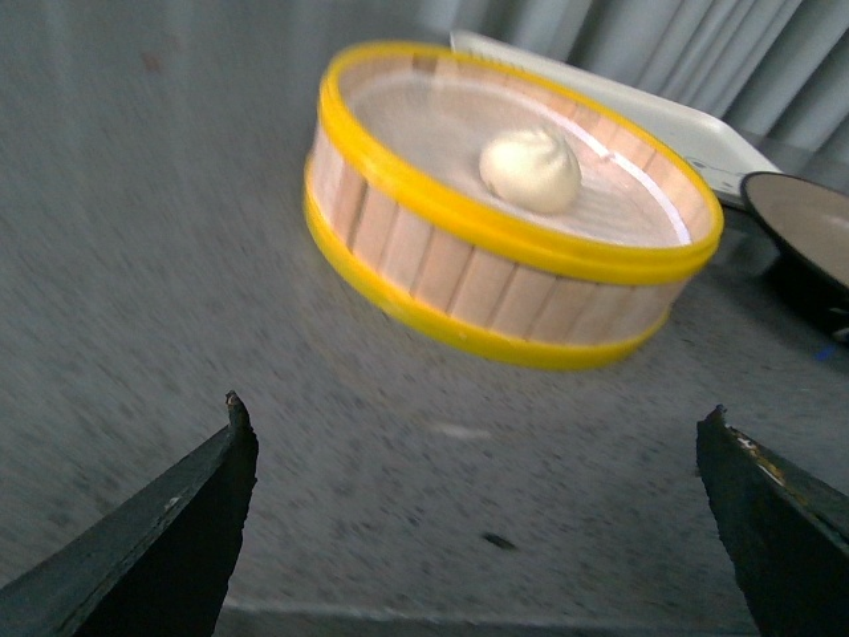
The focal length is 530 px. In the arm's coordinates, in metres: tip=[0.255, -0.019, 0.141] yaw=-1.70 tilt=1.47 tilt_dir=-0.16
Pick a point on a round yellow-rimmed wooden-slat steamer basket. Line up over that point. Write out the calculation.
Round yellow-rimmed wooden-slat steamer basket: at (453, 278)
Spot straight below the gripper: (383, 618)
Offset right in the picture ≈ 0.012 m
Offset up in the picture ≈ 0.116 m
Picture right, in the arm's axes = (cos(yaw), sin(yaw)) = (cos(-1.70), sin(-1.70)) = (-0.129, -0.992)
Picture up, in the arm's axes = (-sin(yaw), cos(yaw)) = (0.992, -0.129)
Move = offset right × picture right + offset up × picture up = 0.012 × (-0.129, -0.992) + 0.116 × (0.992, -0.129) = (0.114, -0.027) m
Goal = tip + move = (0.255, -0.019) + (0.114, -0.027) = (0.369, -0.046) m
Distance to move = √(0.114² + (-0.027)²) = 0.117 m
Lined up before the move (within 0.02 m)? 0.117 ≥ 0.02, so no
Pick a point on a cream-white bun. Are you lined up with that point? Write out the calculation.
Cream-white bun: at (531, 167)
Spot straight below the gripper: (383, 618)
Offset right in the picture ≈ 0.050 m
Offset up in the picture ≈ 0.200 m
Picture right, in the arm's axes = (cos(yaw), sin(yaw)) = (cos(-1.70), sin(-1.70)) = (-0.129, -0.992)
Picture up, in the arm's axes = (-sin(yaw), cos(yaw)) = (0.992, -0.129)
Move = offset right × picture right + offset up × picture up = 0.050 × (-0.129, -0.992) + 0.200 × (0.992, -0.129) = (0.192, -0.075) m
Goal = tip + move = (0.255, -0.019) + (0.192, -0.075) = (0.447, -0.094) m
Distance to move = √(0.192² + (-0.075)²) = 0.206 m
Lined up (within 0.02 m)? 0.206 ≥ 0.02, so no
